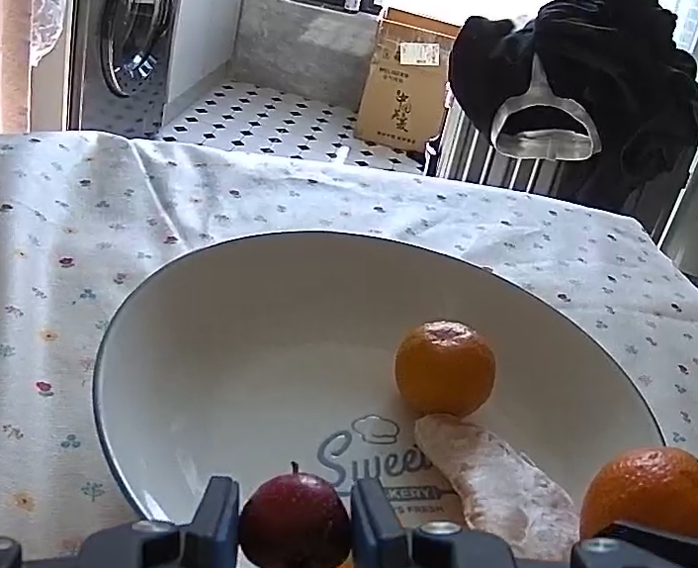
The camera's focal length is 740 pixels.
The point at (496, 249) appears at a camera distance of 446 millimetres.
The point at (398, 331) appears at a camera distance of 320 millimetres.
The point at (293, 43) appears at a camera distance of 2773 millimetres.
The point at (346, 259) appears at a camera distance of 326 millimetres.
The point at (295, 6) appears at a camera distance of 2705 millimetres.
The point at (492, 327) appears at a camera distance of 322 millimetres.
